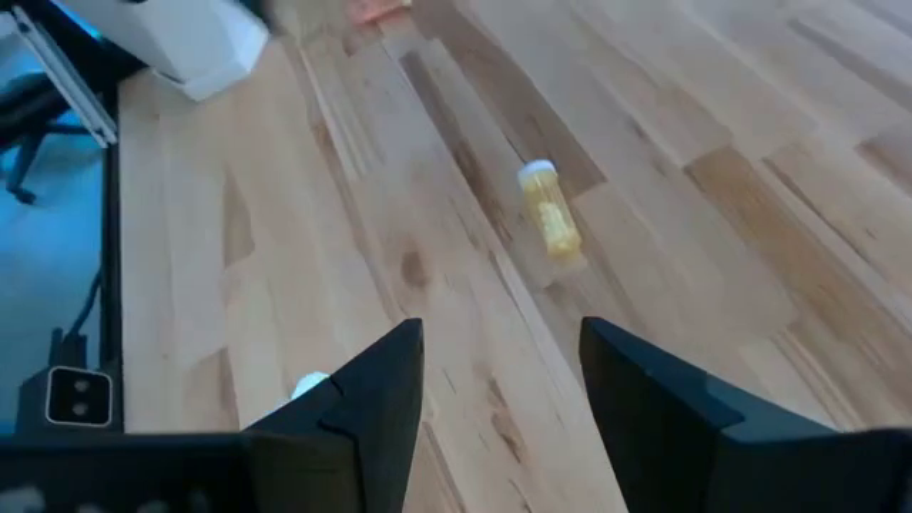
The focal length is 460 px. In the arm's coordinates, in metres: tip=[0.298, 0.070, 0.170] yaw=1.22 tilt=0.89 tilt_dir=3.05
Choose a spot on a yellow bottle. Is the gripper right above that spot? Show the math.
Yellow bottle: pixel (546, 201)
Spot straight below the gripper: (579, 433)
Error right in the image ~ -0.005 m
Error up in the image ~ 0.155 m
Image right, in the arm's axes = (cos(yaw), sin(yaw)) = (cos(1.22), sin(1.22)) = (0.344, 0.939)
Image up, in the arm's axes = (-sin(yaw), cos(yaw)) = (-0.939, 0.344)
Move = error right * image right + error up * image up = -0.005 * (0.344, 0.939) + 0.155 * (-0.939, 0.344) = (-0.147, 0.049) m
Target = tip + move = (0.298, 0.070) + (-0.147, 0.049) = (0.151, 0.119) m
Distance to move = sqrt((-0.147)**2 + 0.049**2) = 0.155 m
Lined up (within 0.02 m)? 0.155 >= 0.02, so no
